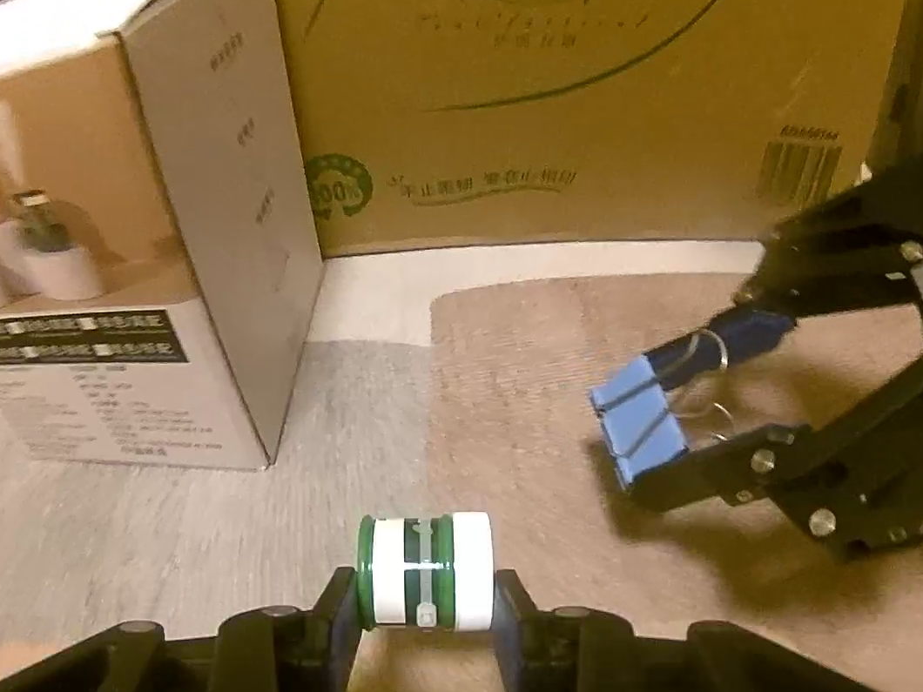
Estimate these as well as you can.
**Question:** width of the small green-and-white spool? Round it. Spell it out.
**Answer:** Three centimetres.

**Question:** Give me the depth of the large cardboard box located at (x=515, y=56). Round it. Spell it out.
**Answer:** Twenty-five centimetres.

